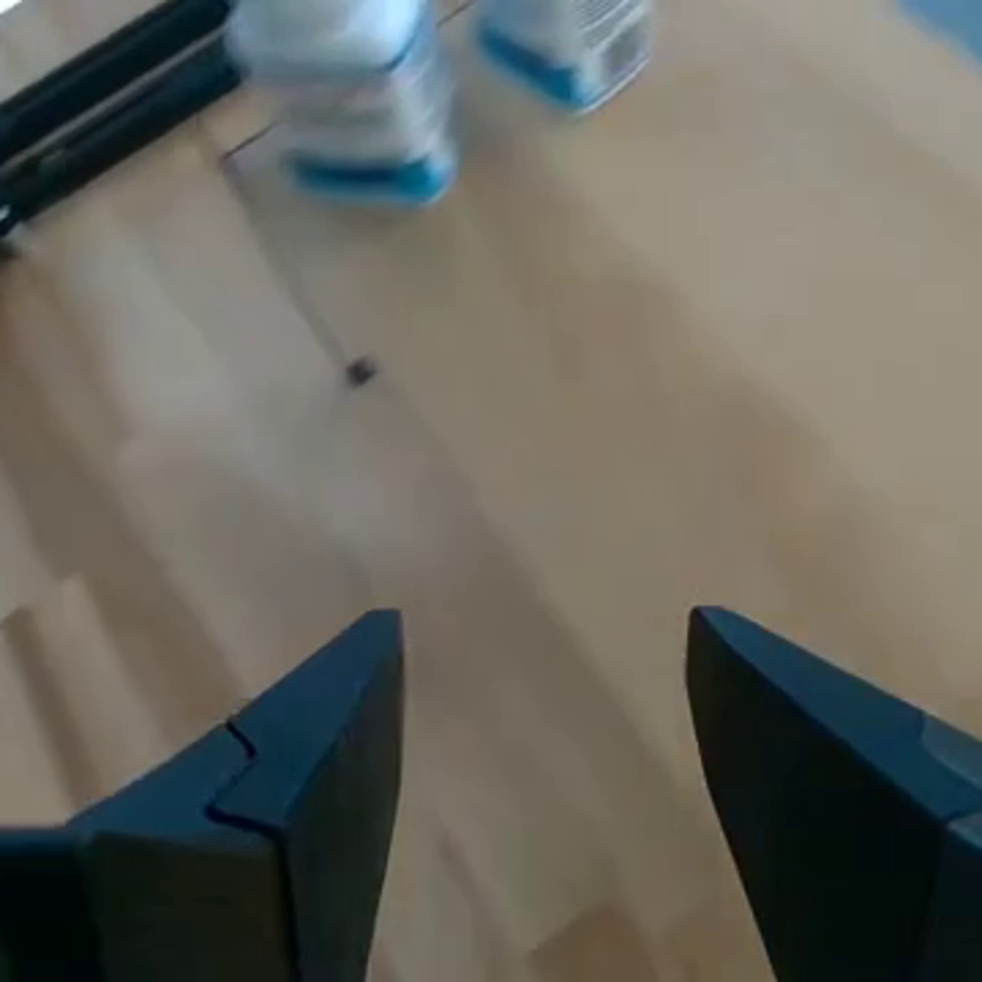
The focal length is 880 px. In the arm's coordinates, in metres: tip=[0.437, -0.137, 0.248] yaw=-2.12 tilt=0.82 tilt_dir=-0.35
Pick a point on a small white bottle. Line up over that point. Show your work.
Small white bottle: at (571, 45)
Spot straight below the gripper: (639, 822)
Gap right in the picture: about 0.003 m
Gap up in the picture: about 0.195 m
Picture right, in the arm's axes = (cos(yaw), sin(yaw)) = (cos(-2.12), sin(-2.12)) = (-0.522, -0.853)
Picture up, in the arm's axes = (-sin(yaw), cos(yaw)) = (0.853, -0.522)
Move = gap right * picture right + gap up * picture up = 0.003 * (-0.522, -0.853) + 0.195 * (0.853, -0.522) = (0.165, -0.104) m
Target = tip + move = (0.437, -0.137) + (0.165, -0.104) = (0.602, -0.241) m
Distance to move = sqrt(0.165^2 + (-0.104)^2) = 0.195 m
Already lined up (within 0.02 m)? 0.195 >= 0.02, so no
